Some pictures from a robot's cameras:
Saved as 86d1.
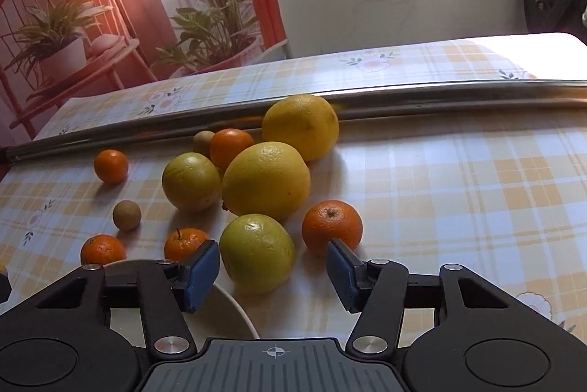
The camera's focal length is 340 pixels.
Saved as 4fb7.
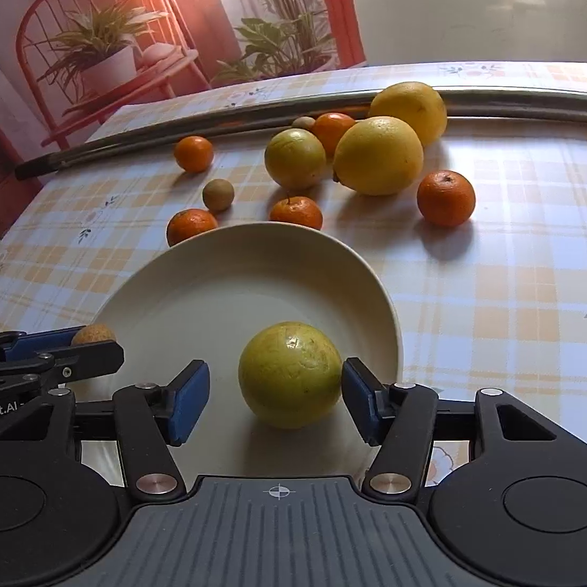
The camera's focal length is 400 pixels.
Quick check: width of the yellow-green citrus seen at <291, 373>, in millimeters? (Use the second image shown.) 38
